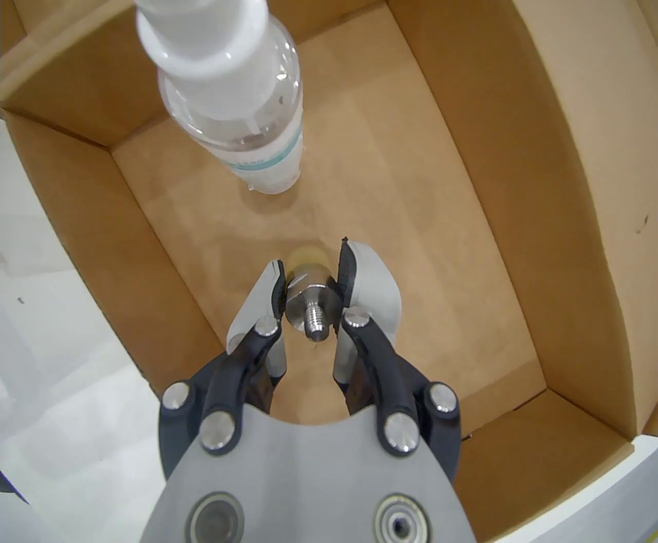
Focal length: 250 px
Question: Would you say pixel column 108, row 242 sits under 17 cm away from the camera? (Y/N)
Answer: Y.

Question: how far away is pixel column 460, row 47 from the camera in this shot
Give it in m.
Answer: Around 0.120 m.

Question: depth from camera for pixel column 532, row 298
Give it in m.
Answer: Around 0.161 m.

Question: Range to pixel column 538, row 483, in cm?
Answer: Around 13.4 cm.

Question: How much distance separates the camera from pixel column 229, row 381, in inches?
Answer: Around 2.7 in.

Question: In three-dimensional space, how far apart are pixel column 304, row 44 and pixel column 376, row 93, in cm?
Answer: Around 5.4 cm.

